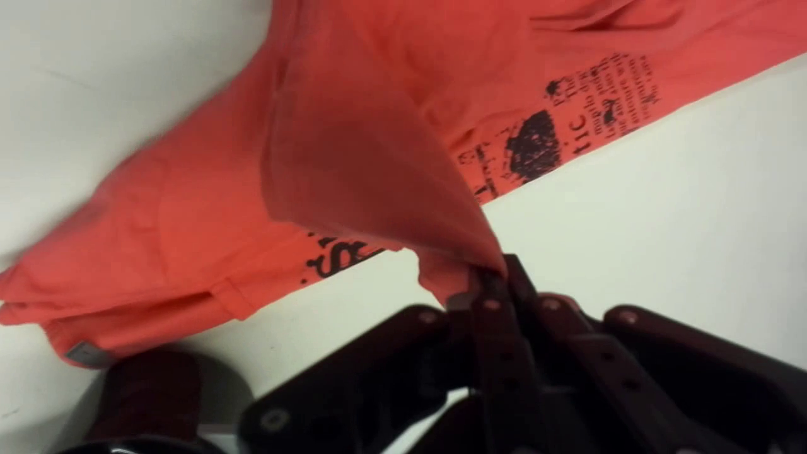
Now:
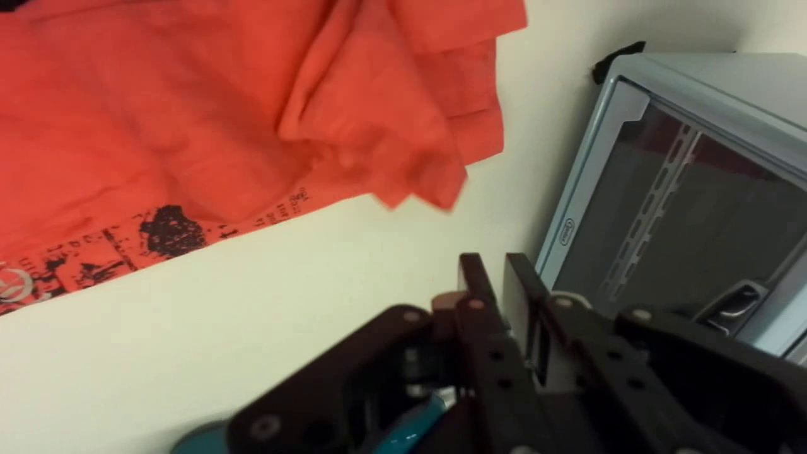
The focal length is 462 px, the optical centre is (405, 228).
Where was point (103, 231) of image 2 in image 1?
[477, 148]
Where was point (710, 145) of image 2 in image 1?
out of view
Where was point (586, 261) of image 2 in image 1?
out of view
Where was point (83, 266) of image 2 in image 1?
hidden
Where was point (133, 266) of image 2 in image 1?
[495, 191]
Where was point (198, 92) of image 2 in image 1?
out of view
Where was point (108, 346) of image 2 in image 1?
hidden
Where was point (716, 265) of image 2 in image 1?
out of view
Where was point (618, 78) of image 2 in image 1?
out of view
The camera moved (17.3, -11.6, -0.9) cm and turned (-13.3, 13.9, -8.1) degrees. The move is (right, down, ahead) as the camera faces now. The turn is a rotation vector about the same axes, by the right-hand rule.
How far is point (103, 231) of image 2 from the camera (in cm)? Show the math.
Same point in image 1: (477, 148)
Lens distortion: small
With the camera's turn undone = (477, 148) rotated by (13.3, -13.9, 8.1) degrees = (384, 36)
Shift in x = 384 - 103 = 281 px
Pixels from centre = 384 - 405 = -21 px
Depth = (focal length * move right - pixels from centre * move ahead) / shift = (462 * 17.3 - (-21) * (-0.9)) / 281 = (7992.6 - 18.9) / 281 = 7973.7 / 281 = 28.4 cm
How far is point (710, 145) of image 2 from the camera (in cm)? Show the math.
Same point in image 1: out of view, so can't triangulate
Depth by eye: about 27.6 cm
